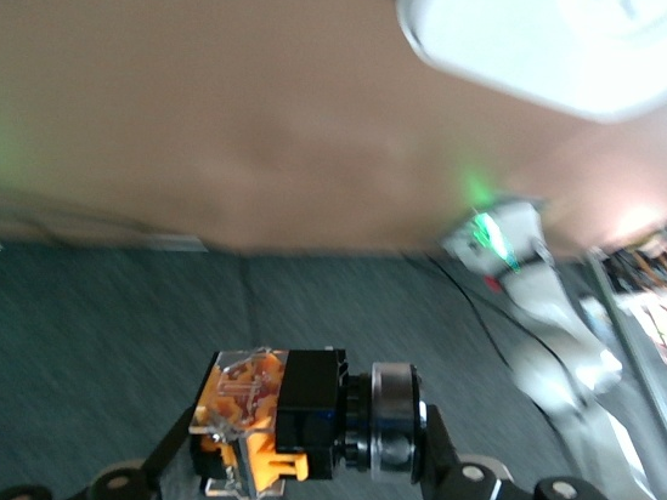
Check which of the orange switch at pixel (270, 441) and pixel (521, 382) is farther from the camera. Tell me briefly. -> Pixel (521, 382) is deeper.
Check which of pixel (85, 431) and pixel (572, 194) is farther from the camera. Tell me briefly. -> Pixel (572, 194) is deeper.
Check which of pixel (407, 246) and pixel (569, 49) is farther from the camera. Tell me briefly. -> Pixel (407, 246) is deeper.
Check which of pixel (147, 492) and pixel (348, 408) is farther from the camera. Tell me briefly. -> Pixel (348, 408) is deeper.
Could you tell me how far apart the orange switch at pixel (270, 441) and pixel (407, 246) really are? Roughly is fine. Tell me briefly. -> I'd say 102 centimeters.
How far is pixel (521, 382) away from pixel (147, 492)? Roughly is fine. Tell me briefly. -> roughly 87 centimeters
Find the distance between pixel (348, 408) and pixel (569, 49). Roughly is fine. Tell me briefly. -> ~37 centimeters
